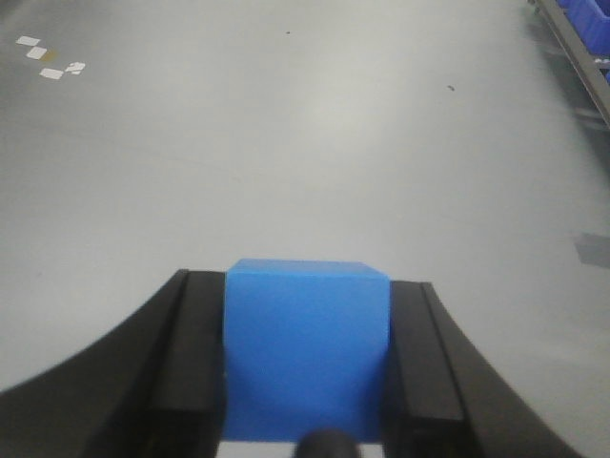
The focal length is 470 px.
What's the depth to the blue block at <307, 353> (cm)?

9.5

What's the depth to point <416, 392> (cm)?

7.7

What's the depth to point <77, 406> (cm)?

6.4

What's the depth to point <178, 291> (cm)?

10.1

